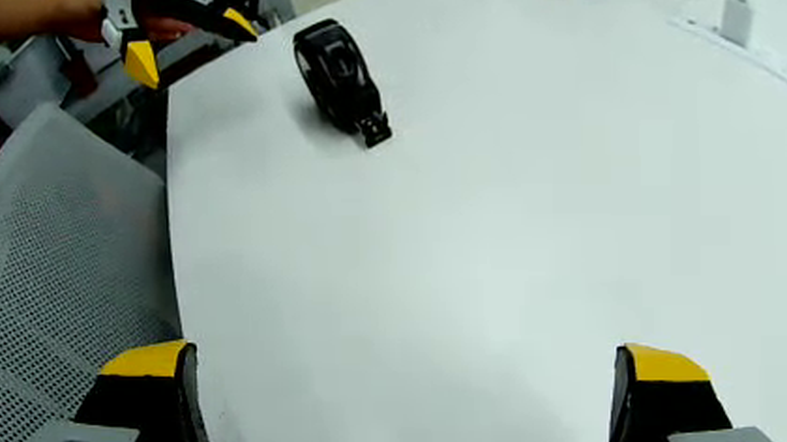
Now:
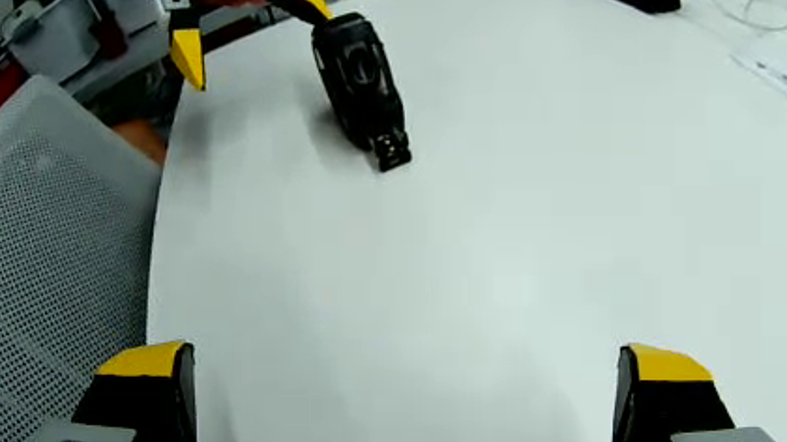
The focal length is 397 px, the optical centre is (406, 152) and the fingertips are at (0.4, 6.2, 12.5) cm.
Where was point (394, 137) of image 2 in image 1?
[374, 119]
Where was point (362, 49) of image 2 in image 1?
[341, 47]
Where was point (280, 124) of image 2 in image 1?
[270, 122]
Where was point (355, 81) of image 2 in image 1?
[337, 74]
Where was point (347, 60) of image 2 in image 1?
[329, 57]
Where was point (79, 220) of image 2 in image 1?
[96, 228]
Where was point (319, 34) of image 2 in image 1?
[299, 40]
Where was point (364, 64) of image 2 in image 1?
[344, 59]
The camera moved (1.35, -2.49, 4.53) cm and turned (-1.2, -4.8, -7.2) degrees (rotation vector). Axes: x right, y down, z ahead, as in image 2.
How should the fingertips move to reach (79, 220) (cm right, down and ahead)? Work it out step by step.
In image 1: (96, 228)
Lens distortion: too large to triangulate
Depth: about 22.1 cm
Right of the camera: about -24.6 cm
Down from the camera: about 5.1 cm
From the fingertips = (right, down, depth) - fingertips = (-24.6, 5.1, 22.1) - (0.4, 6.2, 12.5) = (-25.0, -1.1, 9.6) cm
Is that point where the fingertips would close? no
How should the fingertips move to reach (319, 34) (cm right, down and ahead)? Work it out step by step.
In image 1: (299, 40)
Lens distortion: small
Without the rotation = (299, 40) rotated by (1.2, 4.8, 7.2) degrees = (348, 23)
Shift in x = 348 - 319 = 29 px
Pixels from centre = 348 - 406 = -58 px
Depth = (focal length * move right - pixels from centre * move ahead) / shift = (397 * 1.35 - (-58) * 4.53) / 29 = (535.95 - (-262.74)) / 29 = 798.69 / 29 = 27.5 cm
Right of the camera: about -6.3 cm
Down from the camera: about -8.6 cm
From the fingertips = (right, down, depth) - fingertips = (-6.3, -8.6, 27.5) - (0.4, 6.2, 12.5) = (-6.7, -14.8, 15.0) cm
Is that point where the fingertips would close? no
